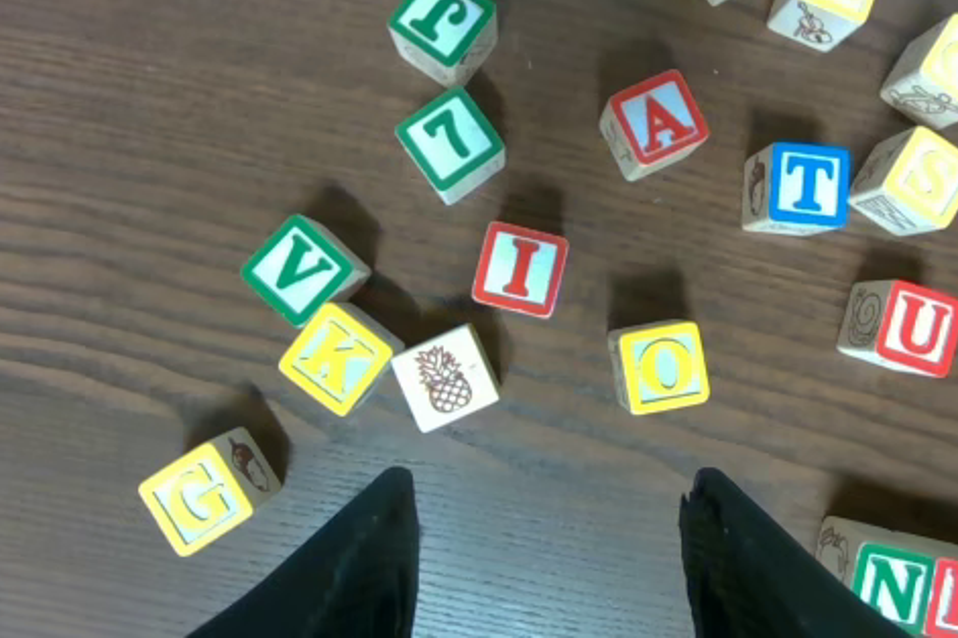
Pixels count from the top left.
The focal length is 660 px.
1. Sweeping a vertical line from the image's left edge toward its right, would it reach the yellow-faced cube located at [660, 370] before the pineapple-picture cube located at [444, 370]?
no
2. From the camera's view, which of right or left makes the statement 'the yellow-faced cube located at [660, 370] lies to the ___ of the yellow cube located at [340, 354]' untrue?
left
